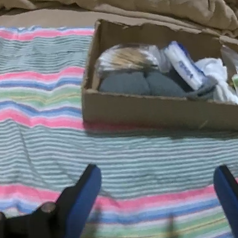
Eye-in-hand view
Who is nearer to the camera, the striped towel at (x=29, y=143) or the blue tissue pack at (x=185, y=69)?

the blue tissue pack

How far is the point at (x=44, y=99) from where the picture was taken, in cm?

around 26 centimetres

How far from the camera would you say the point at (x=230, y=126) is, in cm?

around 22 centimetres

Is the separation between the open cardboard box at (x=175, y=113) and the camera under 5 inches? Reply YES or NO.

NO

